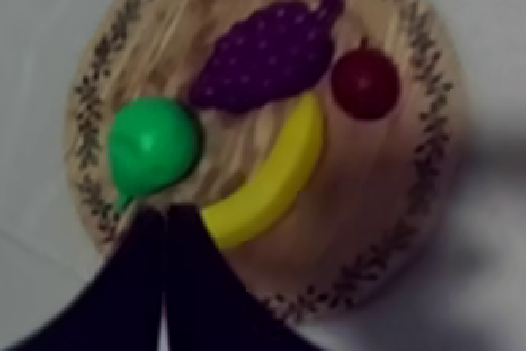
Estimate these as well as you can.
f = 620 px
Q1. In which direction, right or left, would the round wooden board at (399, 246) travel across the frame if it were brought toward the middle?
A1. left

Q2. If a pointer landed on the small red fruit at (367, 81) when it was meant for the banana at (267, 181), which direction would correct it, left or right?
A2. left

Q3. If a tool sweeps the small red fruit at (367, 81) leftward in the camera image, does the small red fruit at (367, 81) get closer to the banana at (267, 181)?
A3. yes

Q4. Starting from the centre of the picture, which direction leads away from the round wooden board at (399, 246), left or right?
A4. left

